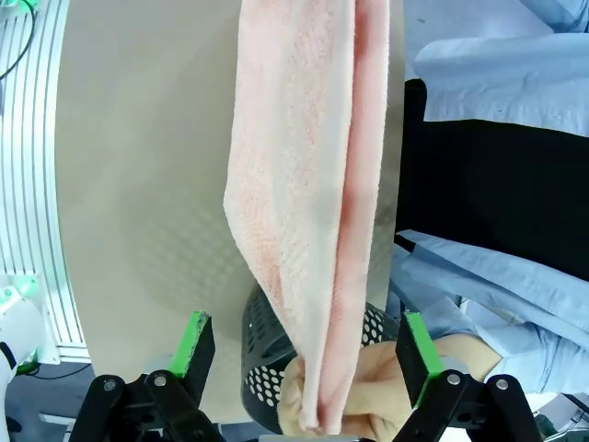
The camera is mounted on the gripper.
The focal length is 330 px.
the spot at pixel (442, 27) depth value:
144.9 cm
3D distance between the spot at pixel (181, 145) and the spot at pixel (197, 77):
10.9 cm
direct distance the spot at pixel (451, 24)–the spot at pixel (121, 227):
187.6 cm
the spot at pixel (121, 227) or the spot at pixel (542, 179) in front:
the spot at pixel (542, 179)
range to the spot at pixel (225, 252):
53.3 cm
farther of the spot at pixel (451, 24) and the spot at pixel (181, 145):
the spot at pixel (451, 24)
depth reading for the spot at pixel (197, 77):
45.7 cm
